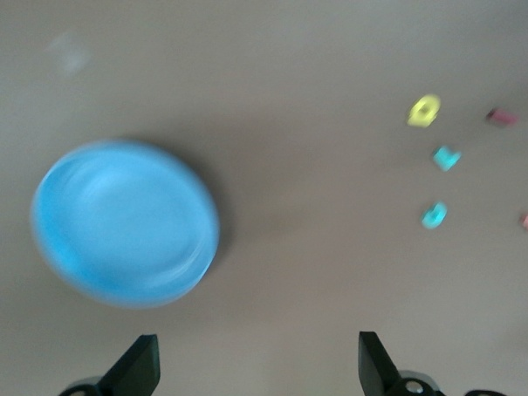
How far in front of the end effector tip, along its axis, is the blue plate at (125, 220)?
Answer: 9.2 inches
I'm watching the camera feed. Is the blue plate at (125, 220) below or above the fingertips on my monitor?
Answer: above
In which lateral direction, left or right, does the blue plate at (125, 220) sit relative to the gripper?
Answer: left
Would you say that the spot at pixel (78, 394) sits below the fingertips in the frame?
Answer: yes
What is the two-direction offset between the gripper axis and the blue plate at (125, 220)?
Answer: 6.9 inches to the left and 1.3 inches up
